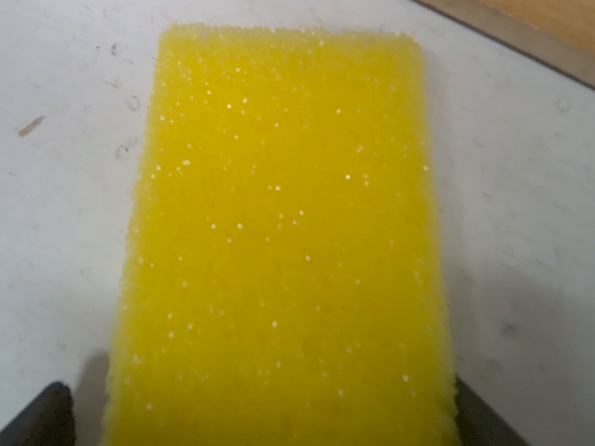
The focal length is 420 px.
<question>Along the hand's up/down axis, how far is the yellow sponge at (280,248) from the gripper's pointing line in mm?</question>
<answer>Up: 32 millimetres.</answer>
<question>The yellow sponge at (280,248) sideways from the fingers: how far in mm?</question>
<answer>Right: 7 millimetres.</answer>
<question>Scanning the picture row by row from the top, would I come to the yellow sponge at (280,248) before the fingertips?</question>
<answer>Yes.</answer>
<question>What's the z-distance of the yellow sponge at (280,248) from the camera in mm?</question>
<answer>89 millimetres.</answer>
